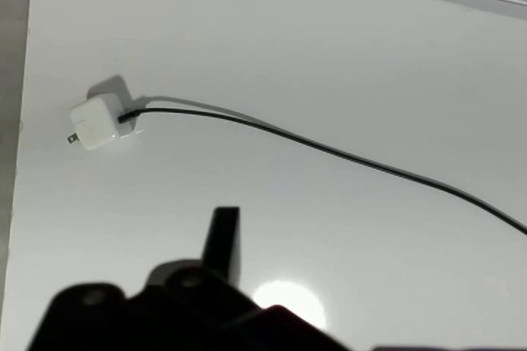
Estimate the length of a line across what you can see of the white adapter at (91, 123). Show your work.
True span ~ 5.1 cm
Endpoints: (75, 131), (122, 110)
Apparent span = sqrt((122 - 75)**2 + (131 - 110)**2) = 51 px
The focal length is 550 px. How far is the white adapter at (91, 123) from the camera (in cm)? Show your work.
Distance = focal length * true span / apparent span = 550 * 5.1 / 51 = 55.0 cm
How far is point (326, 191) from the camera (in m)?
0.502
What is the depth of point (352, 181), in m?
0.493
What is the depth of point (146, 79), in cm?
52.9
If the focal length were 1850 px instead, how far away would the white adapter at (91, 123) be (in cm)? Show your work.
Distance = focal length * true span / apparent span = 1850 * 5.1 / 51 = 185.0 cm
